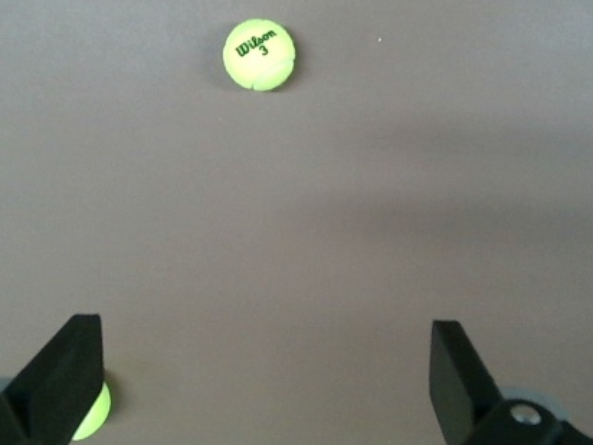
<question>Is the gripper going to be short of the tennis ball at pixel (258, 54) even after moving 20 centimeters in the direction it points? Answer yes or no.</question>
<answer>Yes.</answer>
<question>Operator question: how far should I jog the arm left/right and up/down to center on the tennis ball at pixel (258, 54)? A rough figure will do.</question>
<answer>Left 3 centimeters, then up 11 centimeters.</answer>
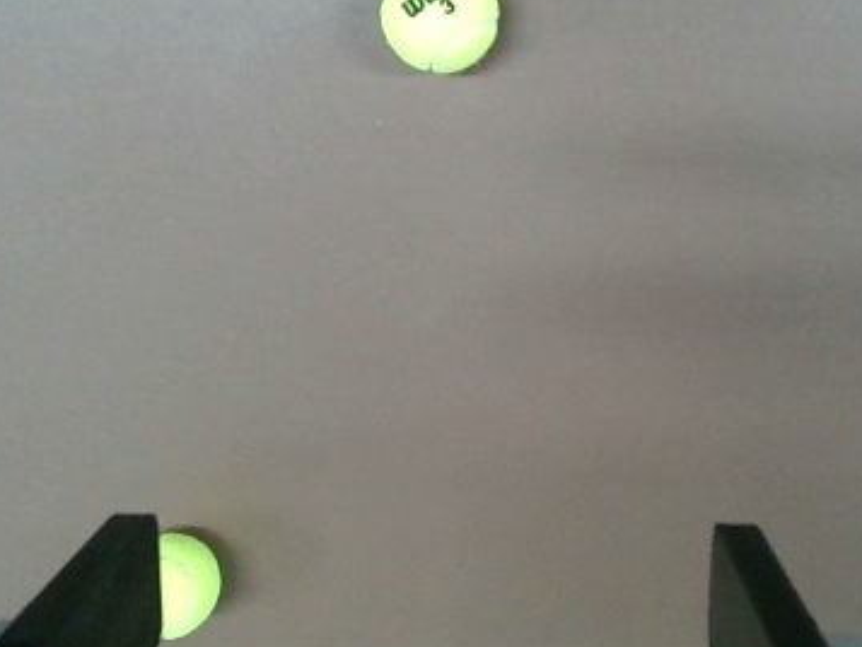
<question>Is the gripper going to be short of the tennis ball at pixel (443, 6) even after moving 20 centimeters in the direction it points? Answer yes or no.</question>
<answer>Yes.</answer>
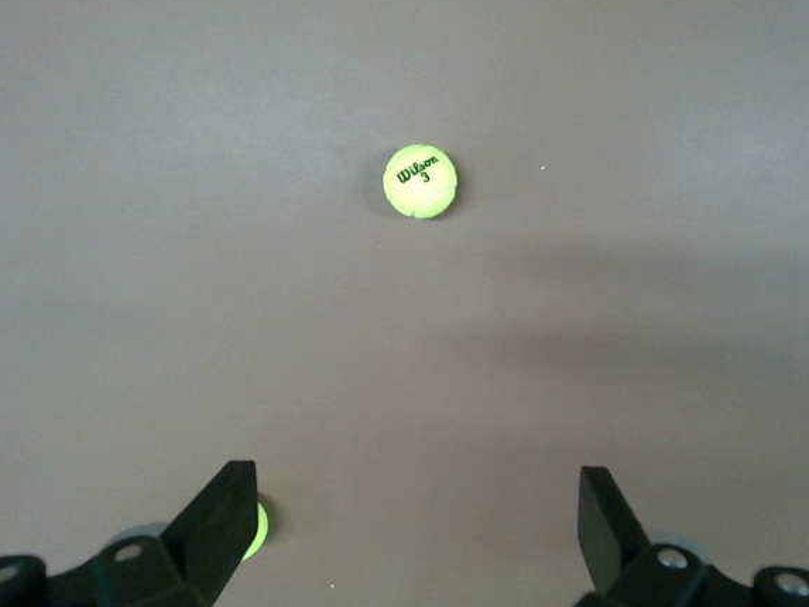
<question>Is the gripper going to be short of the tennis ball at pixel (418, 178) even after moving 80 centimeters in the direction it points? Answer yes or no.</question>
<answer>No.</answer>
